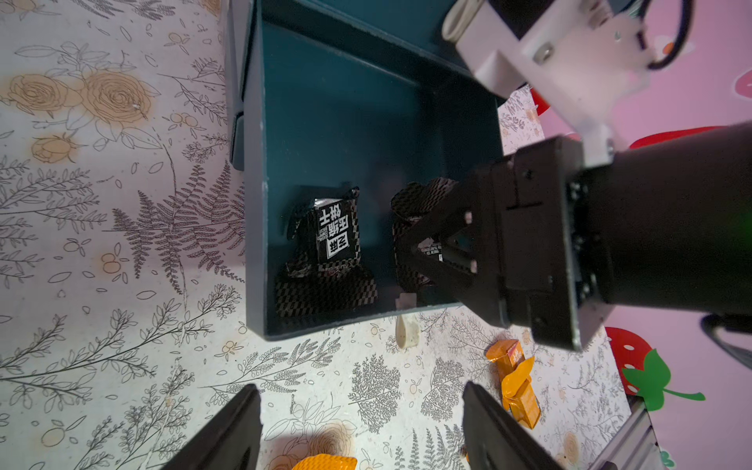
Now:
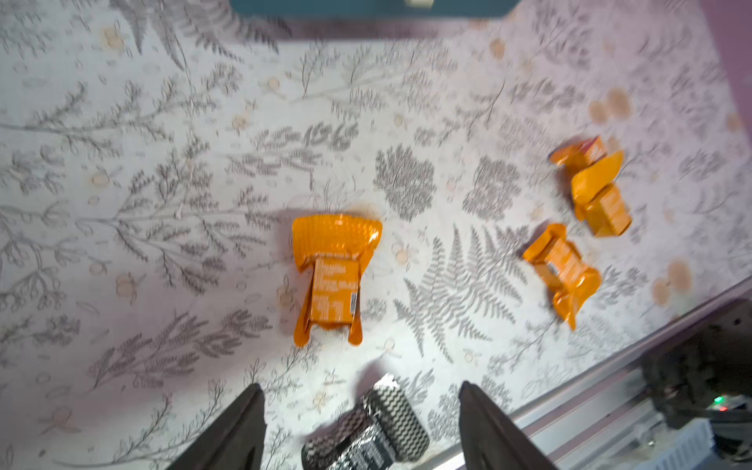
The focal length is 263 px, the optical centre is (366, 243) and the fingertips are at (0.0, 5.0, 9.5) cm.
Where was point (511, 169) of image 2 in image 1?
[458, 366]
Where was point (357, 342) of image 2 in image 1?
out of view
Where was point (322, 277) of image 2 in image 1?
out of view
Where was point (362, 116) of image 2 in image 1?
[345, 329]
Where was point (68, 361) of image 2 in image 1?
out of view
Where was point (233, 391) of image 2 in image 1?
out of view
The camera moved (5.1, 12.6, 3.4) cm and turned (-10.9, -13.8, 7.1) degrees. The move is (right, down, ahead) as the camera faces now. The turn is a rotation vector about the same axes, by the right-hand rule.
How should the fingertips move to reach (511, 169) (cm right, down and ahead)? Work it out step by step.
In image 1: (458, 366)
Lens distortion: small, but non-square pixels can throw off triangulation
Depth ≈ 25.5 cm
Right of the camera ≈ 14.1 cm
Down from the camera ≈ -6.8 cm
Offset = (right, down, depth) − fingertips = (14.1, -6.8, 25.5) − (0.0, 5.0, 9.5) = (14.1, -11.8, 16.0) cm
If I closed now, would that point be between the fingertips? no
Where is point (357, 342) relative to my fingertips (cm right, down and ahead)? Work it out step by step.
In image 1: out of view, so can't triangulate
Depth ≈ 18.3 cm
Right of the camera ≈ -0.6 cm
Down from the camera ≈ 6.4 cm
Offset = (right, down, depth) − fingertips = (-0.6, 6.4, 18.3) − (0.0, 5.0, 9.5) = (-0.6, 1.4, 8.8) cm
If I closed now, would that point be between the fingertips? no
